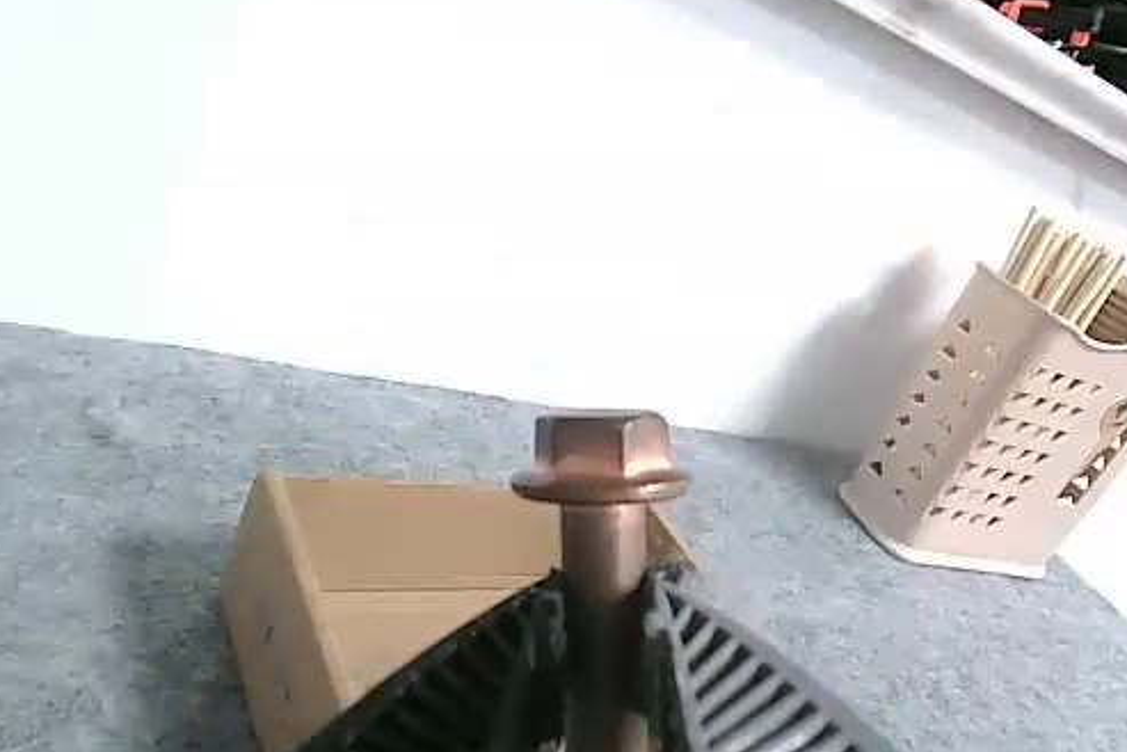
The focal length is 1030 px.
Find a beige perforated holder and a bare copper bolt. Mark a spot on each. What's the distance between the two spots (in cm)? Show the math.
Beige perforated holder: at (1022, 414), depth ≈ 60.0 cm
Bare copper bolt: at (602, 465), depth ≈ 11.9 cm
Gap in the image plane ≈ 22.7 cm
Depth gap = 60.0 - 11.9 = 48.1 cm
Distance = √(gap in the image plane² + depth gap²) = √(22.7² + 48.1²) = 53.2 cm
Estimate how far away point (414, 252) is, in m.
0.497
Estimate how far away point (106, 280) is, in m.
0.439
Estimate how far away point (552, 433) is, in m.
0.122
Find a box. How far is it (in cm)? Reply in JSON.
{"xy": [353, 570], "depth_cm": 35.5}
